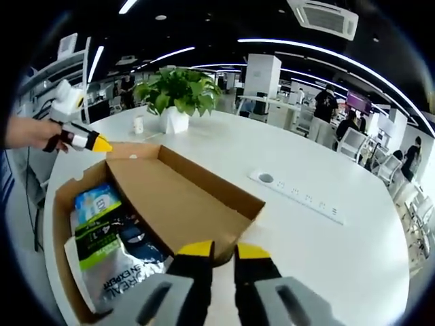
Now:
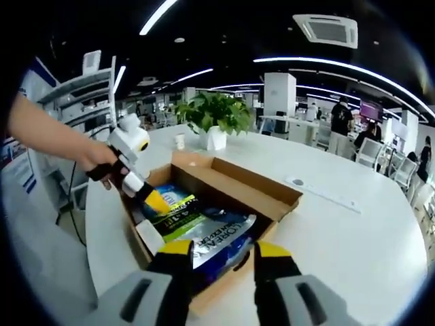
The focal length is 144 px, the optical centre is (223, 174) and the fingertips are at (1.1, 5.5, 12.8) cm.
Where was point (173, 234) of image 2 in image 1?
[88, 260]
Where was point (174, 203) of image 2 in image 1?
[104, 210]
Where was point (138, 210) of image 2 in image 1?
[75, 217]
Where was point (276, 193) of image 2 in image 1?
[232, 199]
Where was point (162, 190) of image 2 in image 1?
[97, 192]
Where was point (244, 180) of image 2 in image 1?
[193, 178]
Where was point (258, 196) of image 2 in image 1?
[208, 203]
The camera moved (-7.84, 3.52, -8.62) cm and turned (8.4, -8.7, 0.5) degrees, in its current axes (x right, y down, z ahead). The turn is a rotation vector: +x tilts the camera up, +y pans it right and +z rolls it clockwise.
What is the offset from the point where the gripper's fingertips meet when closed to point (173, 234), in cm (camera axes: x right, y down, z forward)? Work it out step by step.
Same point in image 1: (88, 260)
Lens distortion: too large to triangulate
Depth by eye ≈ 18.1 cm
Right of the camera ≈ -7.0 cm
Down from the camera ≈ 8.4 cm
From the fingertips = (right, down, depth) - fingertips = (-7.0, 8.4, 18.1) - (1.1, 5.5, 12.8) = (-8.1, 2.9, 5.3) cm
Between the fingers? no
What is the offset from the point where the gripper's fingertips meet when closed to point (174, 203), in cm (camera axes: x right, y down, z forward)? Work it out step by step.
Same point in image 1: (104, 210)
Lens distortion: too large to triangulate
Depth by eye ≈ 29.3 cm
Right of the camera ≈ -10.6 cm
Down from the camera ≈ 6.2 cm
From the fingertips = (right, down, depth) - fingertips = (-10.6, 6.2, 29.3) - (1.1, 5.5, 12.8) = (-11.7, 0.7, 16.5) cm
Between the fingers? no
